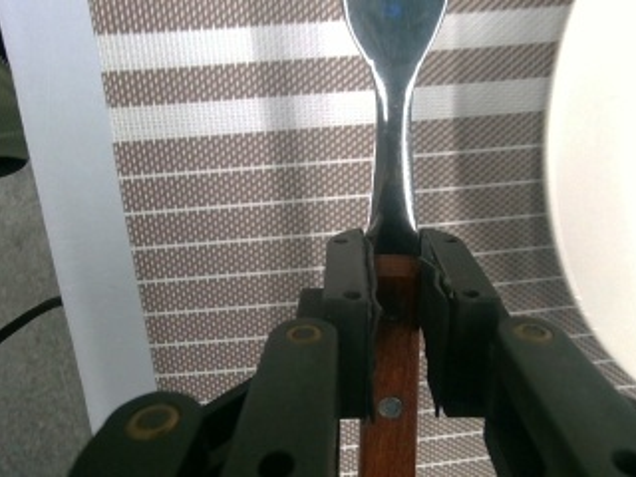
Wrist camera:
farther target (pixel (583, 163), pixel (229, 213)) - Pixel (229, 213).
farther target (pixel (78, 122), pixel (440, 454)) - Pixel (440, 454).
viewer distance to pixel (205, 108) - 15 centimetres.
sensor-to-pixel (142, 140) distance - 15 centimetres.
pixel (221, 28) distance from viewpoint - 14 centimetres.
